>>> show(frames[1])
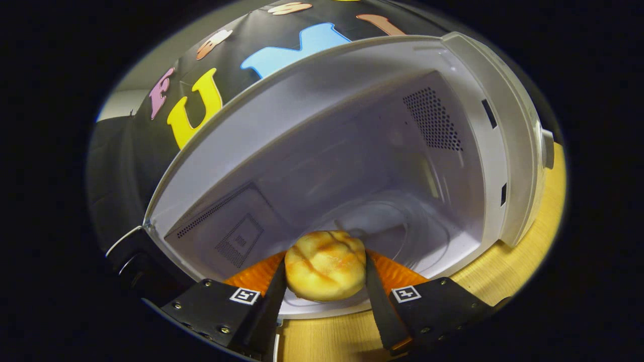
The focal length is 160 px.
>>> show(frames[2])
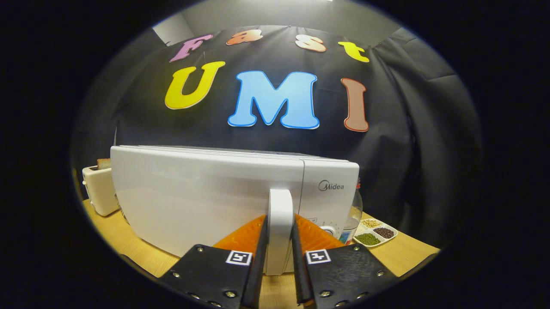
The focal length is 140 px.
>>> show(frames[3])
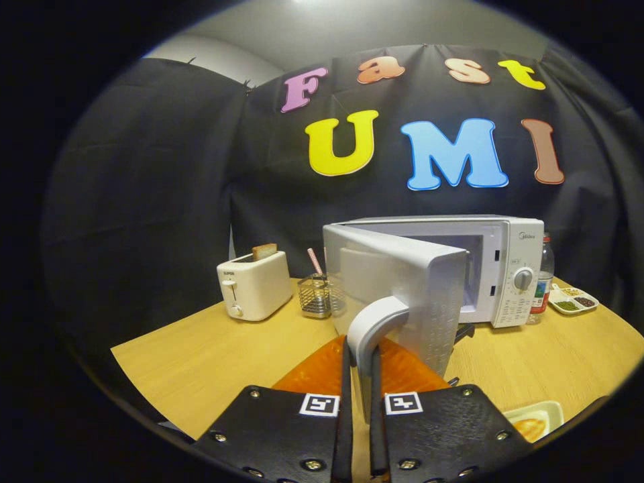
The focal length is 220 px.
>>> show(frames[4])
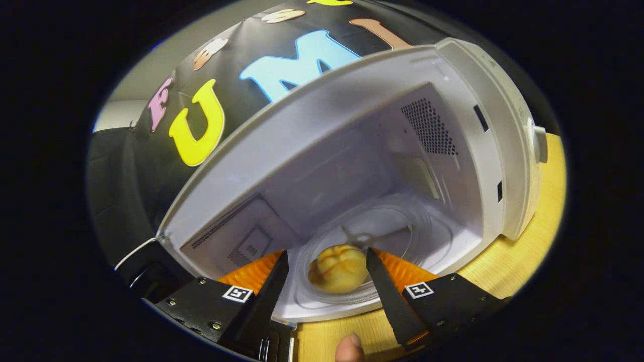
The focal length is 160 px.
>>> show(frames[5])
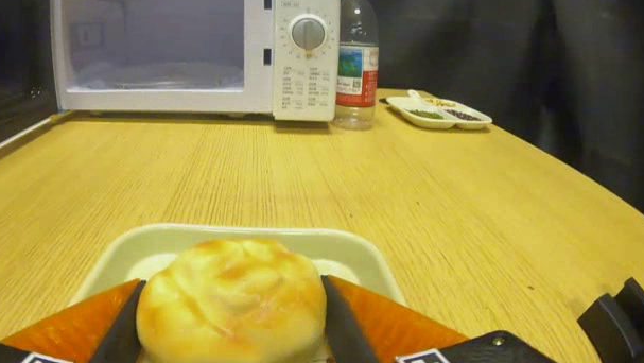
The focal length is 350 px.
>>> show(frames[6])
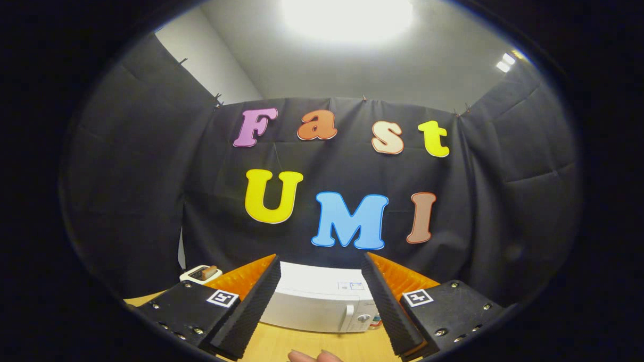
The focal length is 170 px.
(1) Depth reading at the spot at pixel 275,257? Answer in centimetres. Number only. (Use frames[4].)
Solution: 12.7
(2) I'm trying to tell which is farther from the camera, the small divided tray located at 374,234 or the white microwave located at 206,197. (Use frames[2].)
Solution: small divided tray
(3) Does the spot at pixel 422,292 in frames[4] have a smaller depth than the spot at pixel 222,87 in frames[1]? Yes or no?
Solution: yes
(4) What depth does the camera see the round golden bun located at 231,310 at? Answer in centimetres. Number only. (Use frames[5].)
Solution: 10.8
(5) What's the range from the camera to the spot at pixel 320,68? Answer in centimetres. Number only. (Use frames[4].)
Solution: 33.0
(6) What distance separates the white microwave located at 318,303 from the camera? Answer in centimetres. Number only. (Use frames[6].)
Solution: 36.3
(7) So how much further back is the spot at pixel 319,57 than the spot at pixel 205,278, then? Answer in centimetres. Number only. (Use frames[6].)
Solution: 107.3
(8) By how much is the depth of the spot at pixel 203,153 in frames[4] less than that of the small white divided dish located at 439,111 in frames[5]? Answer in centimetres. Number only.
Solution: 12.5
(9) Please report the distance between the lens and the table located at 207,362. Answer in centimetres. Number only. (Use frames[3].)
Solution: 32.2
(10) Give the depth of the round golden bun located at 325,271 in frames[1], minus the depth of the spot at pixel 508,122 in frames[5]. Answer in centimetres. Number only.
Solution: -67.7
